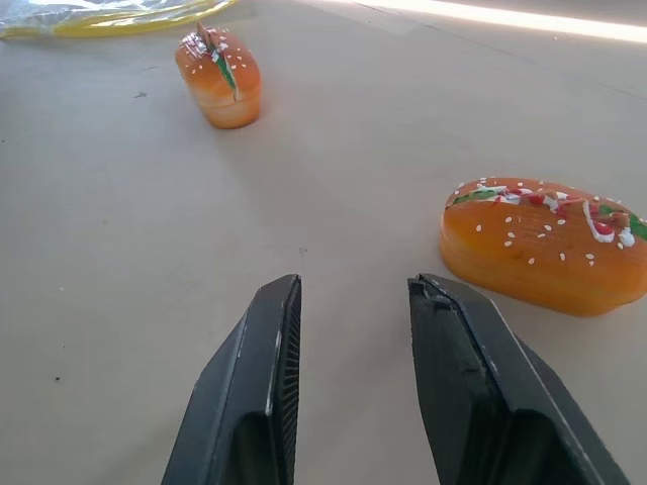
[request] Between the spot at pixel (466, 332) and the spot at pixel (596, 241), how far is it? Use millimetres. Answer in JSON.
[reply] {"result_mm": 102}
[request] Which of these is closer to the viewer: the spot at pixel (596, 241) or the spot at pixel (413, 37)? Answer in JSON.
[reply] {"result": "spot at pixel (596, 241)"}
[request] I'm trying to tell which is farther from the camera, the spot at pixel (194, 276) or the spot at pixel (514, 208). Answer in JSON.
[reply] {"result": "spot at pixel (194, 276)"}
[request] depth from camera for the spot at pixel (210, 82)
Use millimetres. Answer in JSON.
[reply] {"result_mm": 235}
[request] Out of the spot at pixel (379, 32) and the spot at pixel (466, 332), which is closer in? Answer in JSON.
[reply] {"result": "spot at pixel (466, 332)"}
